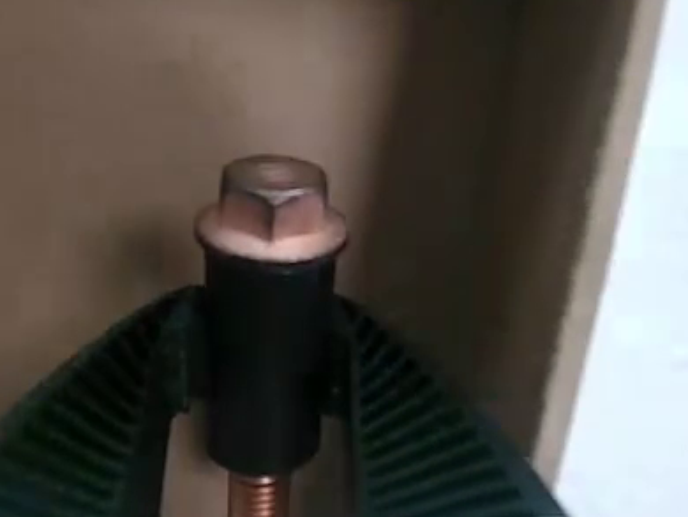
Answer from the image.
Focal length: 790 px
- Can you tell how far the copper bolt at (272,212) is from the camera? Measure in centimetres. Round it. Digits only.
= 11
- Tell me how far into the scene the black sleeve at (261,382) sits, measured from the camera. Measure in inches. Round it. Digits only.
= 5
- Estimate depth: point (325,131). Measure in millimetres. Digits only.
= 153
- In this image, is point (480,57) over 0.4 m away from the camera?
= No
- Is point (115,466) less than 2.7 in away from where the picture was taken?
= No
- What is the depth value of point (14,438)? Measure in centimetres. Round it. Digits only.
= 10
